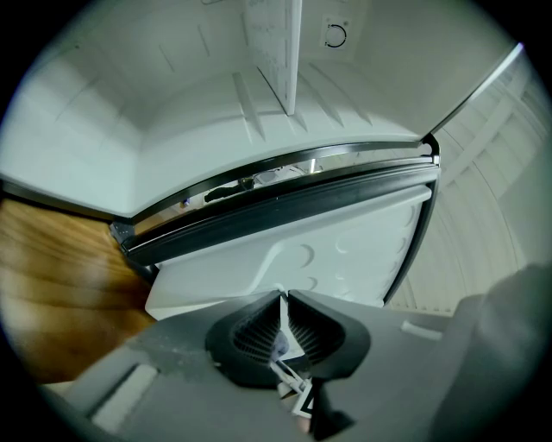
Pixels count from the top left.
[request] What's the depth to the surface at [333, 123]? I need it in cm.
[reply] That's 10.6cm.
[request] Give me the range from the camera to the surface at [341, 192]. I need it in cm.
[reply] It's roughly 10.4cm from the lens.
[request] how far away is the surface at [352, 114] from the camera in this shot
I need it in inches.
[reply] Estimated at 4.2in.
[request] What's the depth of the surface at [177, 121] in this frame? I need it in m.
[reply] Somewhere near 0.106m.
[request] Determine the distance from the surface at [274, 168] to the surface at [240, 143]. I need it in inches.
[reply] I get 1.6in.
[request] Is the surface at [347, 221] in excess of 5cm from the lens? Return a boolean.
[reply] true
